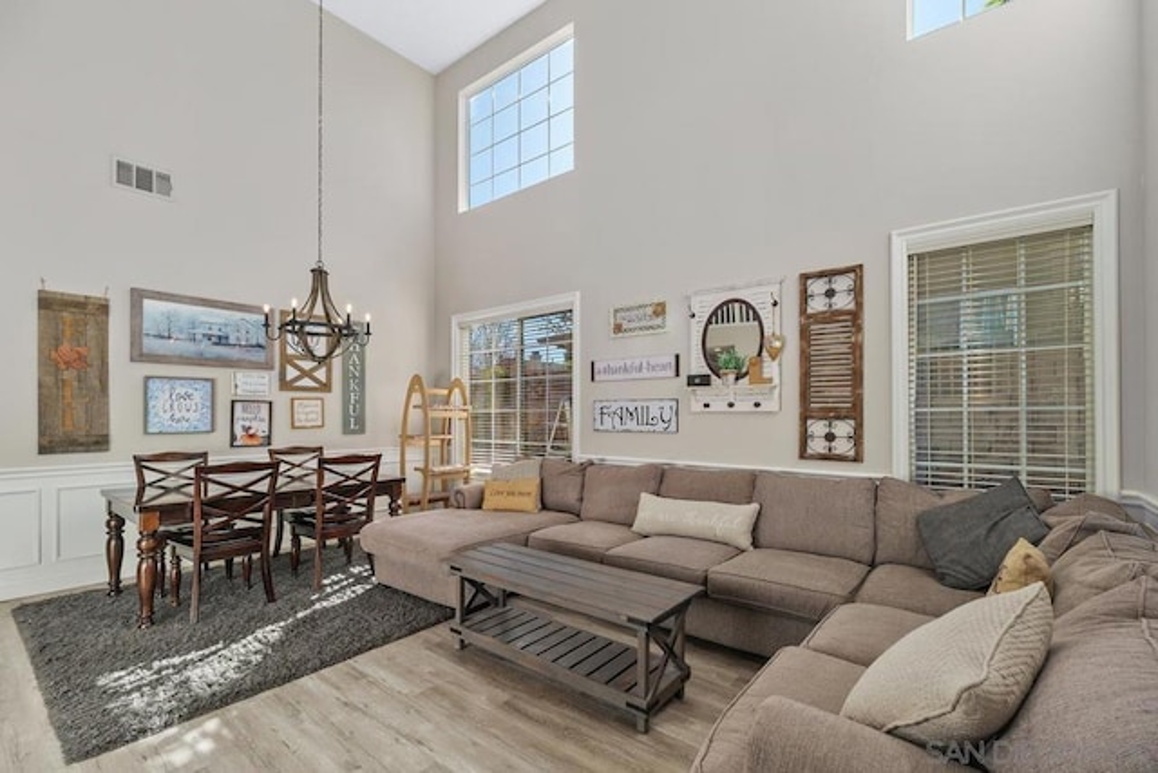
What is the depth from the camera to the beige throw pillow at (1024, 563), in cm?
190.6
